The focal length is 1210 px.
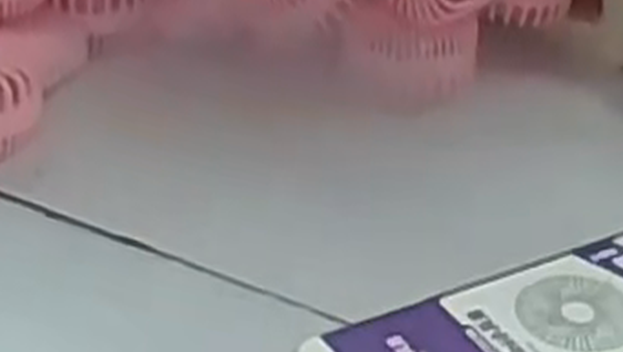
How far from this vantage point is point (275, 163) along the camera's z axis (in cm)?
63.6

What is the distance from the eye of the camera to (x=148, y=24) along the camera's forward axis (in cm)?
65.2

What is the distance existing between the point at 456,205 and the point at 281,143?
0.313 feet

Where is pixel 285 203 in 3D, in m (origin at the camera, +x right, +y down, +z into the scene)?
(-0.014, 0.015, 0.652)

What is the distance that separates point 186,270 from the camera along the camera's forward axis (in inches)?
20.60

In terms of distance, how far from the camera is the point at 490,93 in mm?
633

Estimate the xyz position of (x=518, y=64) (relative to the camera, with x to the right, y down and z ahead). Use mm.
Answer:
(118, -64, 684)

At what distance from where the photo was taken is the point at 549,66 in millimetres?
704

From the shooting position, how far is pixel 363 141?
23.89 inches

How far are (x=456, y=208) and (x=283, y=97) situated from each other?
107 millimetres

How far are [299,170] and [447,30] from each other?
0.105 meters

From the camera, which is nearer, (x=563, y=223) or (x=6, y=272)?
(x=6, y=272)

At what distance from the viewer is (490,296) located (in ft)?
1.640

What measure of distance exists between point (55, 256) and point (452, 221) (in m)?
0.203

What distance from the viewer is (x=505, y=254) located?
2.131 ft

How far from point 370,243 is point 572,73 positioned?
169 mm

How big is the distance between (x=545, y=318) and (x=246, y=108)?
0.726ft

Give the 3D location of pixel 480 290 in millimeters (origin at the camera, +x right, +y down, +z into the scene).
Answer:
(70, 48, 498)

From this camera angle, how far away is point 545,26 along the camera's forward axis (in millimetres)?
676

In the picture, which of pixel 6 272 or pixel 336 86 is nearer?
pixel 6 272
